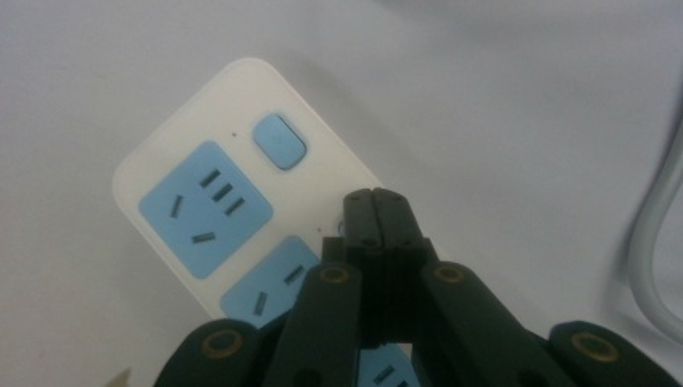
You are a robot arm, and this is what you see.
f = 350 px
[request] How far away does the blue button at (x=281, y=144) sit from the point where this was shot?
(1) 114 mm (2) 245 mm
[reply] 1
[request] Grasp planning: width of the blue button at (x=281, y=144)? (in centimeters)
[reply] 1.1 cm
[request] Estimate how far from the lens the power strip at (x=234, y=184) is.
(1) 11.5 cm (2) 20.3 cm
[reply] 1
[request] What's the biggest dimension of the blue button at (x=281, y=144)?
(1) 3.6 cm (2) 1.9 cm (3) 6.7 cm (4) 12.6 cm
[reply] 2
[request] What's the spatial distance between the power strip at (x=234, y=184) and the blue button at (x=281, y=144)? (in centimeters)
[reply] 2.0 cm
